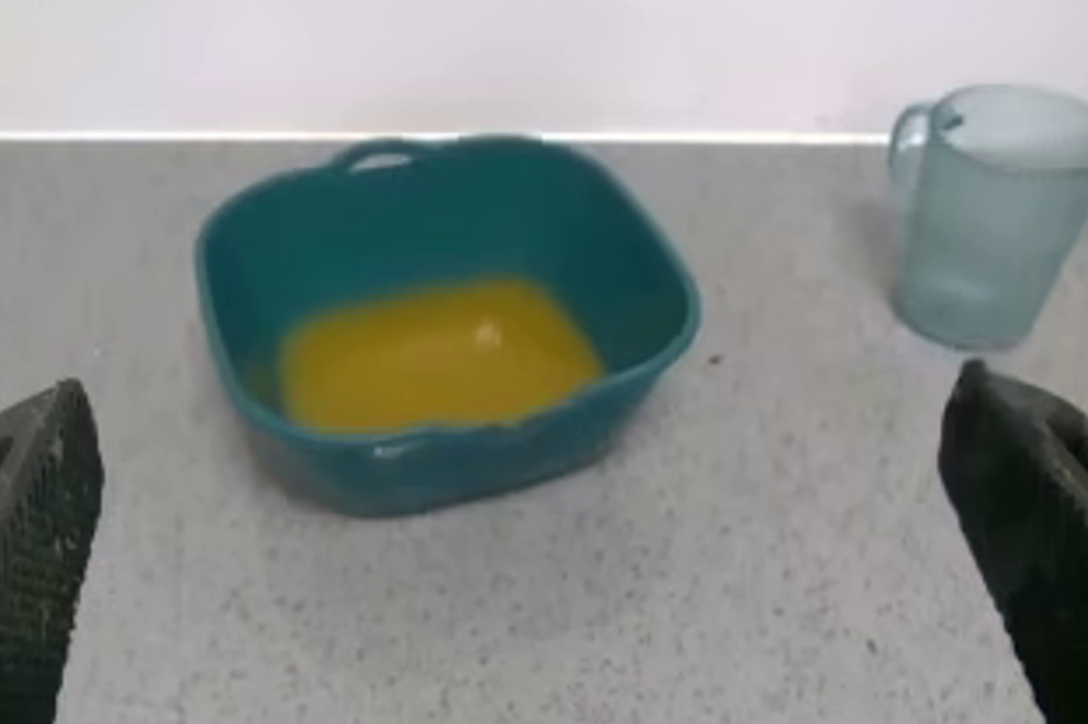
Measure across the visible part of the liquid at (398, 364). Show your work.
True span ≈ 15.9 cm
Opposite edges: (280, 381), (585, 338)
Span in pixels = √((585 - 280)² + (381 - 338)²) = 308 px
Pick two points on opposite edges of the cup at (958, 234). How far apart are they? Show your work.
True span ≈ 12.7 cm
Opposite edges: (911, 328), (1033, 88)
Span in pixels = √((1033 - 911)² + (328 - 88)²) = 269 px
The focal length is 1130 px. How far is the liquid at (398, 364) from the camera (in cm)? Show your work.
Depth = focal length × true span / span in pixels = 1130 × 15.9 / 308 = 58.3 cm
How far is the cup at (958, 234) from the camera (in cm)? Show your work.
Depth = focal length × true span / span in pixels = 1130 × 12.7 / 269 = 53.3 cm
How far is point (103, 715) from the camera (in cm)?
45.2
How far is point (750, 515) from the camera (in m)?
0.507
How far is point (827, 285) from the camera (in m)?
0.623
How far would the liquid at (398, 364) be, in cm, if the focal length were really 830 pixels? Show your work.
Depth = focal length × true span / span in pixels = 830 × 15.9 / 308 = 42.8 cm
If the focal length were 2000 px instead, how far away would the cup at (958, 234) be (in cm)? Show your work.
Depth = focal length × true span / span in pixels = 2000 × 12.7 / 269 = 94.4 cm
